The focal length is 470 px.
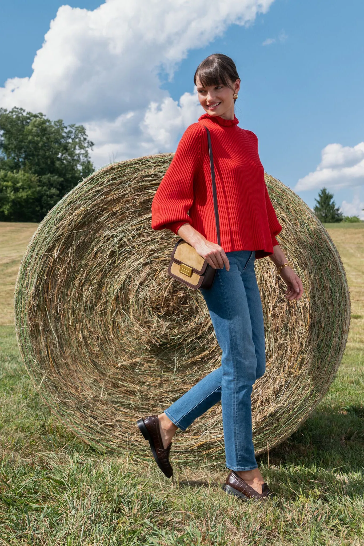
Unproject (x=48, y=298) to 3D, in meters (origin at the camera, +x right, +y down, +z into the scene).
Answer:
(-0.87, 0.17, 3.08)

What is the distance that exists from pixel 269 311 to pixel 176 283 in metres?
0.74

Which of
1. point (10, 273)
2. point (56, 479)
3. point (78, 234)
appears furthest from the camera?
point (10, 273)

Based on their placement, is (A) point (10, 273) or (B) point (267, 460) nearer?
(B) point (267, 460)

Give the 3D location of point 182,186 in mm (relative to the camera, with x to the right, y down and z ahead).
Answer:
(3, -360, 1958)

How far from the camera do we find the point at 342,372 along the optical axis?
420 centimetres

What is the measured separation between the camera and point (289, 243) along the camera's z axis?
9.12 ft

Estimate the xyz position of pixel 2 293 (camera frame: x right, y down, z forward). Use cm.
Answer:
(-407, 47, 1066)

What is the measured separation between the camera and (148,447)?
281cm

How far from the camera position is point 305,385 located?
104 inches

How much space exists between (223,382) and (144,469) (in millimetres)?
937

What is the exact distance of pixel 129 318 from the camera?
131 inches

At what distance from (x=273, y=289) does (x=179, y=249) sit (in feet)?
3.59

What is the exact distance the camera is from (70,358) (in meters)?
3.11

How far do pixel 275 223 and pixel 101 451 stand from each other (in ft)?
5.61

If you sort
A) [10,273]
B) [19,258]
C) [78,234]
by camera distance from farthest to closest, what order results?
[19,258], [10,273], [78,234]

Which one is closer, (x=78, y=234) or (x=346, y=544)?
(x=346, y=544)

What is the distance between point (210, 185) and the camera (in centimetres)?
199

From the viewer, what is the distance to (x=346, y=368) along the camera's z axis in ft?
14.1

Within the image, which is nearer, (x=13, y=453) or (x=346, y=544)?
(x=346, y=544)

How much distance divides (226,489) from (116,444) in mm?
983

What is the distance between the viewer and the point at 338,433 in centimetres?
297

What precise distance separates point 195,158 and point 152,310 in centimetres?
159
